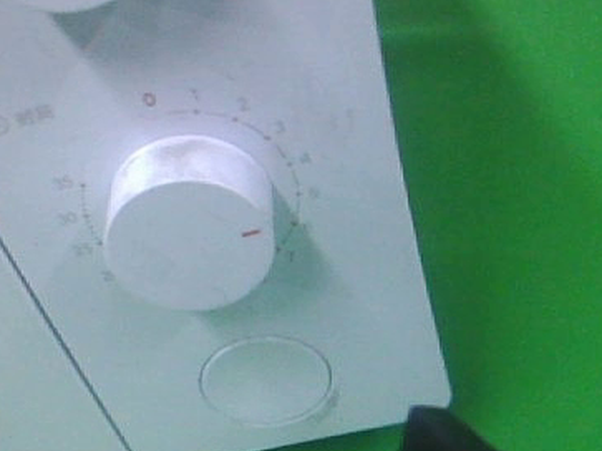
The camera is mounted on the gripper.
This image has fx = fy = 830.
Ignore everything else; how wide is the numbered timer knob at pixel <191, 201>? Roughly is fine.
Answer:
Approximately 0.03 m.
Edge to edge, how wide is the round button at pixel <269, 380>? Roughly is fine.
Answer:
Approximately 0.03 m.
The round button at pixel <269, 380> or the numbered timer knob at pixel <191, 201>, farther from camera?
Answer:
The round button.
